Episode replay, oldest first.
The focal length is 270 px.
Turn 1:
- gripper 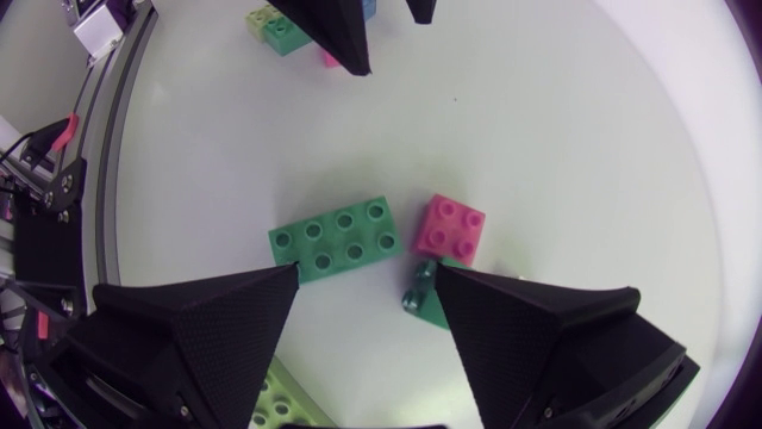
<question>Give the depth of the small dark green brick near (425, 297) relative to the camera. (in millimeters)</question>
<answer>Around 113 mm.</answer>
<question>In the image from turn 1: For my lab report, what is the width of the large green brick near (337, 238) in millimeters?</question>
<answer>Around 30 mm.</answer>
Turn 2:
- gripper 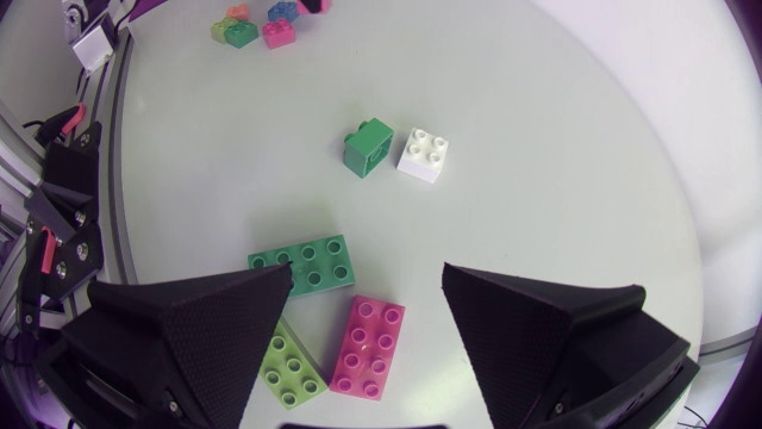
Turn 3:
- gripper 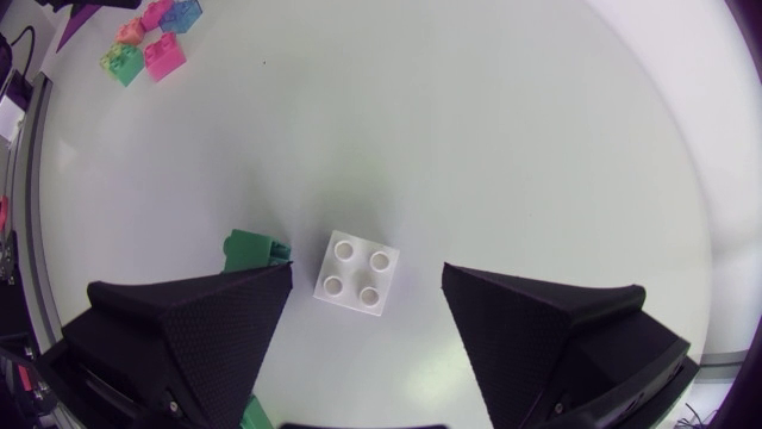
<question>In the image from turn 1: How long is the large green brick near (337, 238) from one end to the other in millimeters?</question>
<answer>Around 61 mm.</answer>
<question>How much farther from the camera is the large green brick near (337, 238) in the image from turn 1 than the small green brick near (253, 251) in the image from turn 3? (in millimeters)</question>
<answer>28 mm.</answer>
